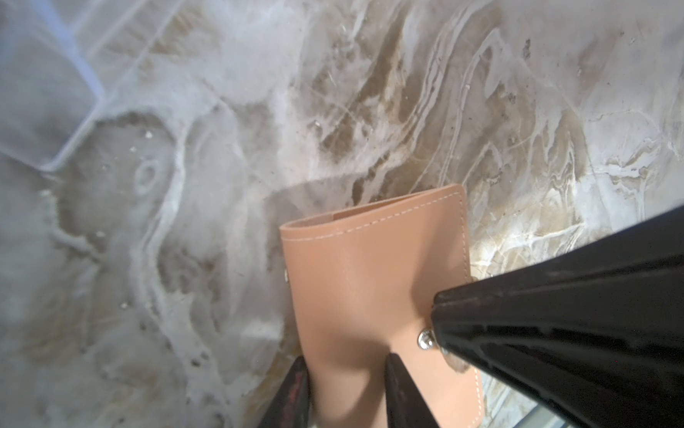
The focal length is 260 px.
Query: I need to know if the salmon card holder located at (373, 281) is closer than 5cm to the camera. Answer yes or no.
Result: no
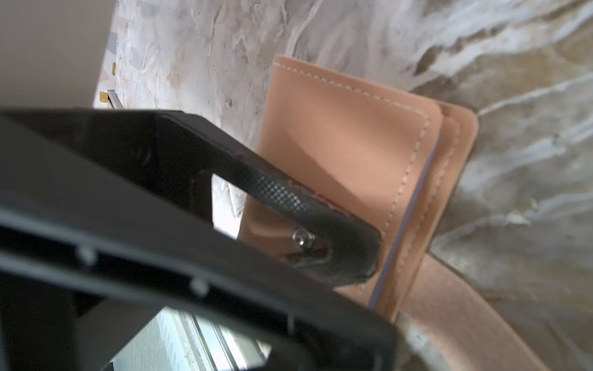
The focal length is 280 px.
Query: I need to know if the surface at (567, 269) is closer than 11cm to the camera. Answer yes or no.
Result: yes
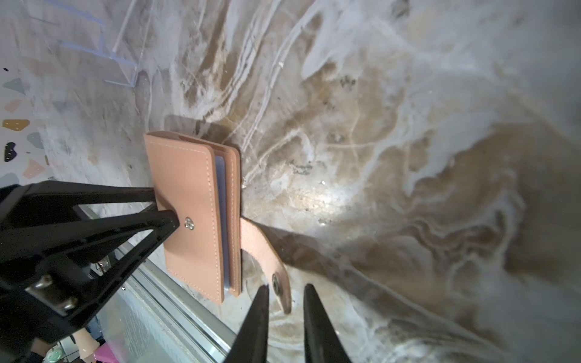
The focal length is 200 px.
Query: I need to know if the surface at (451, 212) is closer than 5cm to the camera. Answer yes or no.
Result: no
